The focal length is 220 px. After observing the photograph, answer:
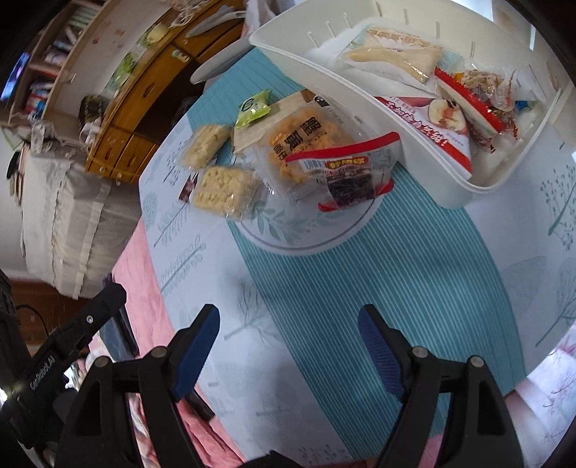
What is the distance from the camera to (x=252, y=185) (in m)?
0.240

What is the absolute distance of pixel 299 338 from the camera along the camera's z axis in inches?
8.85

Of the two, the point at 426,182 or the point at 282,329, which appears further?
the point at 282,329

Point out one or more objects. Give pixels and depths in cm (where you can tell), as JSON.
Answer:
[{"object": "pale long pack", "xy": [392, 58]}, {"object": "apple-print bag", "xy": [432, 122], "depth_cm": 11.4}, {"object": "teal striped runner", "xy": [396, 288], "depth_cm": 18.5}]

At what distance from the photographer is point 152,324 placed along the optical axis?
60.4 cm

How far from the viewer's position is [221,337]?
276 millimetres

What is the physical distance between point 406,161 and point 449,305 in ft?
0.448

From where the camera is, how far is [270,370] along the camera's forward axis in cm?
23.8

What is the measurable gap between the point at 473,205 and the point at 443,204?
0.040 metres

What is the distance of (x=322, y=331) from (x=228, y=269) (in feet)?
0.460

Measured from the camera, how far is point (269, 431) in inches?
9.11

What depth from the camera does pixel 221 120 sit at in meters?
0.313

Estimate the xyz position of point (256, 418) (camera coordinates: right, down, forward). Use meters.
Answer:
(-0.046, 0.243, 0.242)

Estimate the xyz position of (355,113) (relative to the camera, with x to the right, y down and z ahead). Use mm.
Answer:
(63, -128, 174)

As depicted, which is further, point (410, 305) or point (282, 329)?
point (282, 329)

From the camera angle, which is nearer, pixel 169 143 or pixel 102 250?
pixel 169 143

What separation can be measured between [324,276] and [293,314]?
54 millimetres

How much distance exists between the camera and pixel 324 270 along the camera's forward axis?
0.219 m
